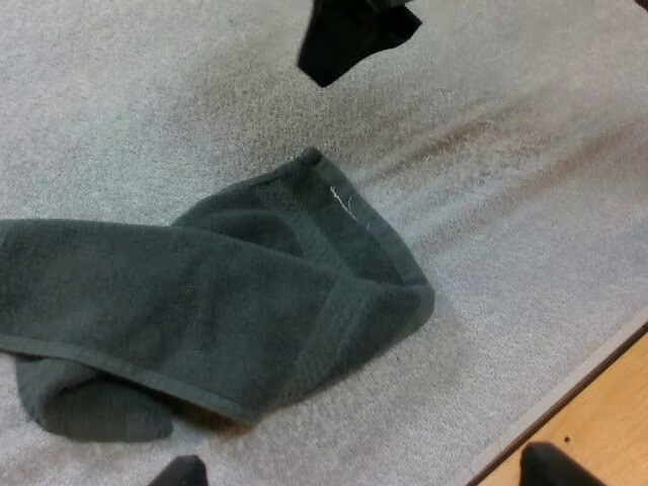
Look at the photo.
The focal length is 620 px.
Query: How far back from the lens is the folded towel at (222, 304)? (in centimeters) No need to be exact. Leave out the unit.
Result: 39
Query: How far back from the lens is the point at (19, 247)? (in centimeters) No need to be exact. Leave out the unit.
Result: 38
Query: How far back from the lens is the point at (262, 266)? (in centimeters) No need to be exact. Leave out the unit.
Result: 40
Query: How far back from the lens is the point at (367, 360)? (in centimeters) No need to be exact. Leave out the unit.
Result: 40
